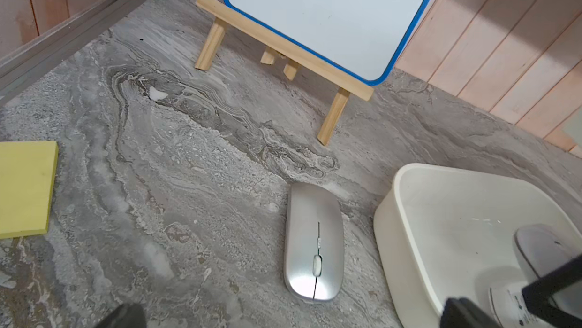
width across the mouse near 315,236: 55 millimetres
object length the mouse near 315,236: 101 millimetres
